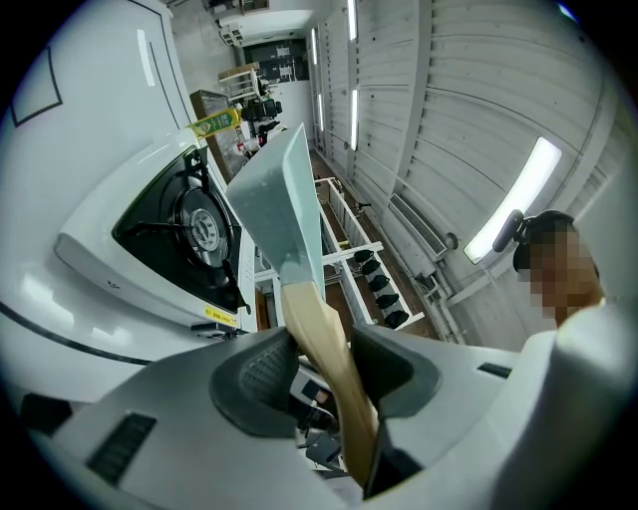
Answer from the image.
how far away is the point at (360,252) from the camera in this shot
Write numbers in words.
six feet
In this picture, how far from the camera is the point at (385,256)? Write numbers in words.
eight feet
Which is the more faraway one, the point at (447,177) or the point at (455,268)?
the point at (455,268)
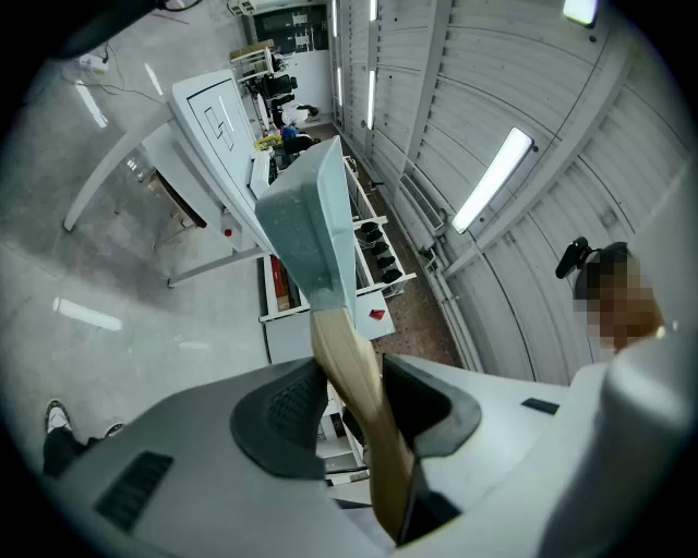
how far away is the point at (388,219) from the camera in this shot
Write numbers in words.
eleven feet
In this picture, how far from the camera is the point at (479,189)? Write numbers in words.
four feet
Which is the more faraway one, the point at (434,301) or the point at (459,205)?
the point at (434,301)
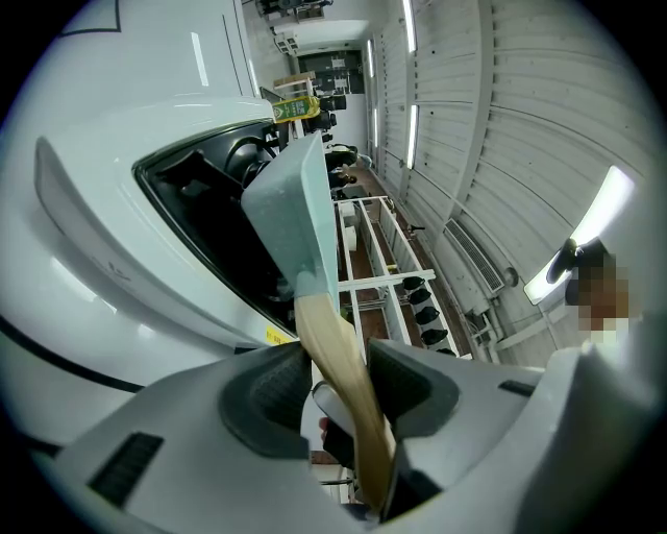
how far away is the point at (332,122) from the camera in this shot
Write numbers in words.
eleven feet
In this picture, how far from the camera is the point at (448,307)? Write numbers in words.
seven feet
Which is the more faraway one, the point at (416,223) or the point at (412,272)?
the point at (416,223)
